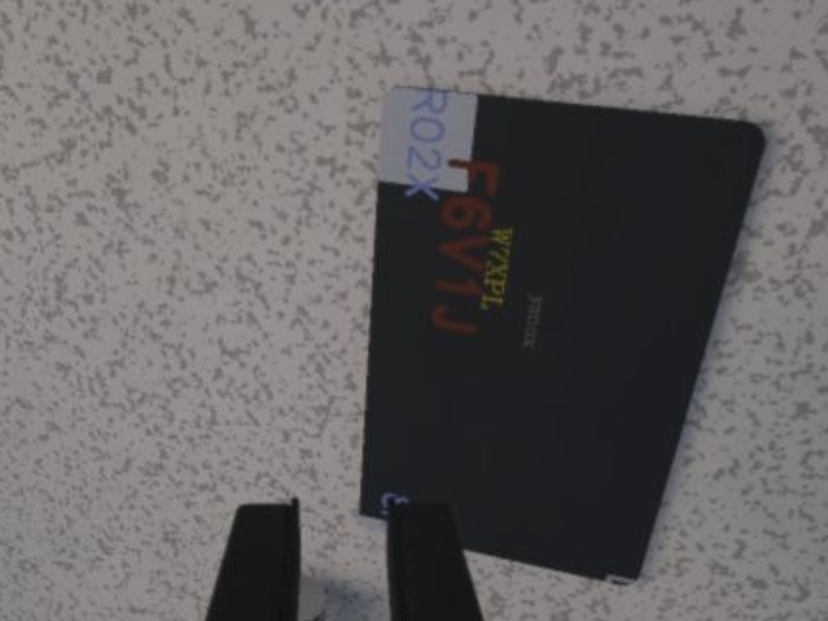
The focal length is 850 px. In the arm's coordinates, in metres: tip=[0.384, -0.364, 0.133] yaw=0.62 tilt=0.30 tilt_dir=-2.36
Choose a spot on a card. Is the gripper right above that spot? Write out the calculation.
Card: at (543, 315)
Going straight down, the gripper lands at: (409, 383)
Gap right in the picture ≈ 0.022 m
Gap up in the picture ≈ 0.017 m
Picture right, in the arm's axes = (cos(yaw), sin(yaw)) = (cos(0.62), sin(0.62)) = (0.814, 0.581)
Picture up, in the arm's axes = (-sin(yaw), cos(yaw)) = (-0.581, 0.814)
Move = gap right * picture right + gap up * picture up = 0.022 * (0.814, 0.581) + 0.017 * (-0.581, 0.814) = (0.008, 0.027) m
New position = tip + move = (0.384, -0.364) + (0.008, 0.027) = (0.392, -0.337) m
Distance to move = sqrt(0.008^2 + 0.027^2) = 0.028 m
Lined up (within 0.02 m)? 0.028 >= 0.02, so no
